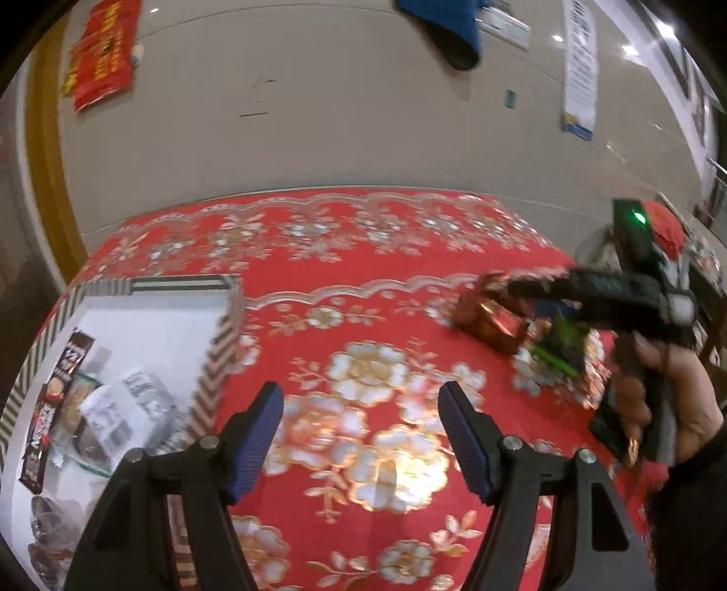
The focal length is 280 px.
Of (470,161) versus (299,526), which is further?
(470,161)

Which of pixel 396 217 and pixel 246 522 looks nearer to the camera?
pixel 246 522

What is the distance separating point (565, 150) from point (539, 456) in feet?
2.96

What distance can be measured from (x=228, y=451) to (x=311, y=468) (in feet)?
0.30

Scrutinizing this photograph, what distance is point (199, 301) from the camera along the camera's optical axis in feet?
0.72

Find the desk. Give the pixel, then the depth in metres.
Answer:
[318, 272], 0.289 metres

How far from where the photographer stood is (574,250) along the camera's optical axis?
0.84 m

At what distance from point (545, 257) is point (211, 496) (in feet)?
1.61

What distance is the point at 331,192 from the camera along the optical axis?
47.9 centimetres

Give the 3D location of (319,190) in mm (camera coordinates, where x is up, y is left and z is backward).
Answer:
(231, 75, -486)

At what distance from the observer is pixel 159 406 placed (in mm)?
130

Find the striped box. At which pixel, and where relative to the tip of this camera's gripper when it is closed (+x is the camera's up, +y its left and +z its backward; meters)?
[218, 359], offset (0.004, 0.092, -0.034)

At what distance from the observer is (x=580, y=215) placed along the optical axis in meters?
0.73

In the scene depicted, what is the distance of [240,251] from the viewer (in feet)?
1.02

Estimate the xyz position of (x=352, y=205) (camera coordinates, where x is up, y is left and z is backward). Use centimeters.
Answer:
(17.7, 1.1, -43.9)

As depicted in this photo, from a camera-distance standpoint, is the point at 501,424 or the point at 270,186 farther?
the point at 270,186

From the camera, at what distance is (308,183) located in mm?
502

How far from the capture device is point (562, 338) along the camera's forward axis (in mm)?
210

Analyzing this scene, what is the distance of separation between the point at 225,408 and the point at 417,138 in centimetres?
57.0
